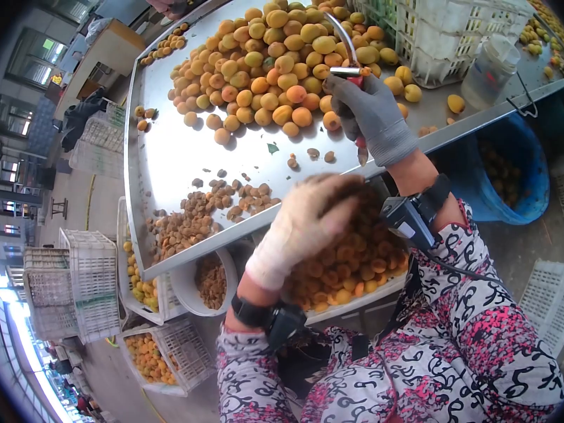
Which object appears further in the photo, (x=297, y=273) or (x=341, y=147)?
(x=297, y=273)

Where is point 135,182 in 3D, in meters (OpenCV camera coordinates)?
(-0.454, -0.088, 0.553)

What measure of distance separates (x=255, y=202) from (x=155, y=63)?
0.874m

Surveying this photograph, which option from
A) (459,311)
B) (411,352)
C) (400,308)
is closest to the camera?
(459,311)

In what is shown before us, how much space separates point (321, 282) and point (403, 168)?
387 millimetres

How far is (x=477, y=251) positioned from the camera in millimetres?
176

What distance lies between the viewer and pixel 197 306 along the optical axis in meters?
0.666

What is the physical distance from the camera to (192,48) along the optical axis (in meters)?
0.631

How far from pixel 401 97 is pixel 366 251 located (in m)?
0.357

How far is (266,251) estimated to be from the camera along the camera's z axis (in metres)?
0.242

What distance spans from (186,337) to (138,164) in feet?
2.577

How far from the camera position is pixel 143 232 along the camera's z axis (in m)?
0.527

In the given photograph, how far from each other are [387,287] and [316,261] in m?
0.183

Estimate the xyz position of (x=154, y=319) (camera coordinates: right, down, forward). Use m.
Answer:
(-0.513, 0.425, 0.674)

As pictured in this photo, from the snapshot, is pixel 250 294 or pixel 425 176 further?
pixel 250 294

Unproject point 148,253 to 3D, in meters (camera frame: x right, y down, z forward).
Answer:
(-0.387, 0.119, 0.530)

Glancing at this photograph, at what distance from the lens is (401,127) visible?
0.181m

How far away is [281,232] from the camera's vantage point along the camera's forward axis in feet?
0.775

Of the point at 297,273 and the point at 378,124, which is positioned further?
the point at 297,273

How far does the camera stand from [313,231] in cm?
22.7

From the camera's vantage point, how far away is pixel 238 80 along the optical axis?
41.2 centimetres

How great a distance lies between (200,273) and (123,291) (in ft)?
1.519

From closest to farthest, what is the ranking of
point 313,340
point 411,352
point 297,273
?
point 411,352 → point 313,340 → point 297,273
